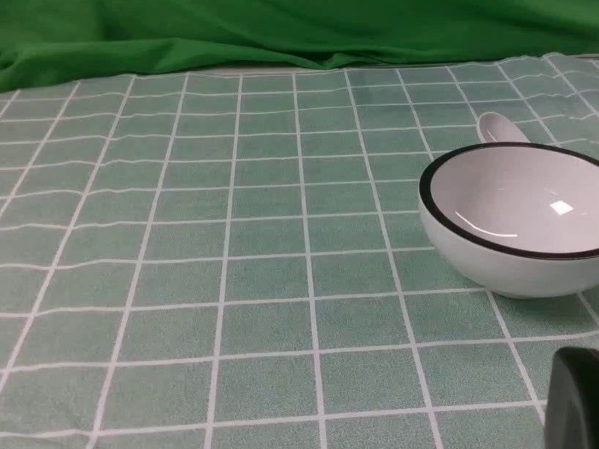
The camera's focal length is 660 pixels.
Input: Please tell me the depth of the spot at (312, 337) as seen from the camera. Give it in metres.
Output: I'd say 0.326 metres.
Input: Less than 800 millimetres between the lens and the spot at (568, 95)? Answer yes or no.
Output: Yes.
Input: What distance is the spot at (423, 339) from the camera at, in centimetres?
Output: 32.2 centimetres, roughly.
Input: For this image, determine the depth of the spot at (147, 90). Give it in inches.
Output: Close to 23.0 inches.
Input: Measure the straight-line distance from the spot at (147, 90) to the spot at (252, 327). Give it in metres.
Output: Just about 0.321 metres.
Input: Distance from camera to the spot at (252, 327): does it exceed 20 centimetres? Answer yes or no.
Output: Yes.
